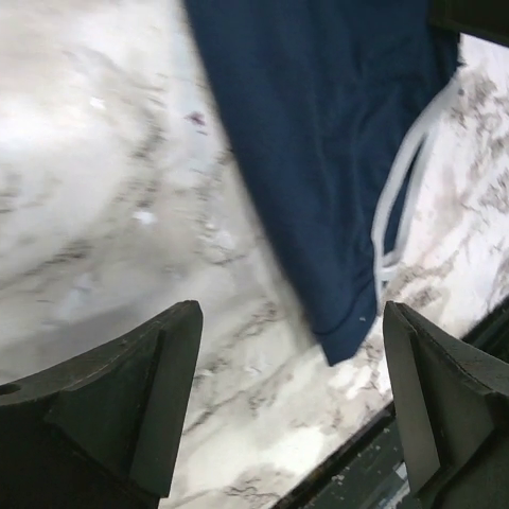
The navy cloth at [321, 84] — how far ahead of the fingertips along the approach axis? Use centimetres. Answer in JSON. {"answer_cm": 12.0}
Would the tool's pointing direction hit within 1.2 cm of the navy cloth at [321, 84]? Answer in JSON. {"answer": false}
